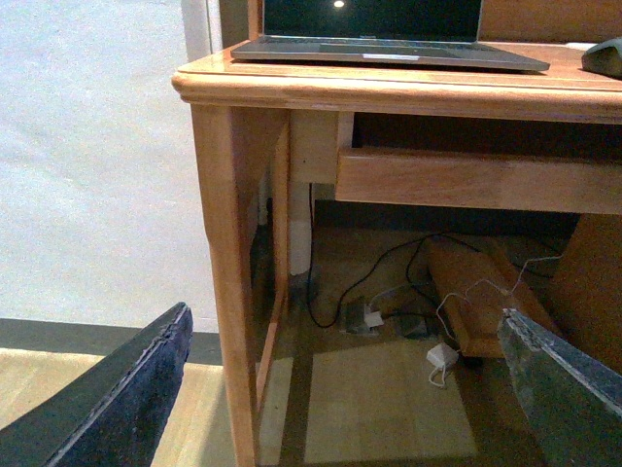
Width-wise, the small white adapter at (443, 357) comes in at 0.058 m.
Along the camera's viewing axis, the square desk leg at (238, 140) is 0.373 m out.
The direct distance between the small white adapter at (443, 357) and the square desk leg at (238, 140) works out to 0.840 m.
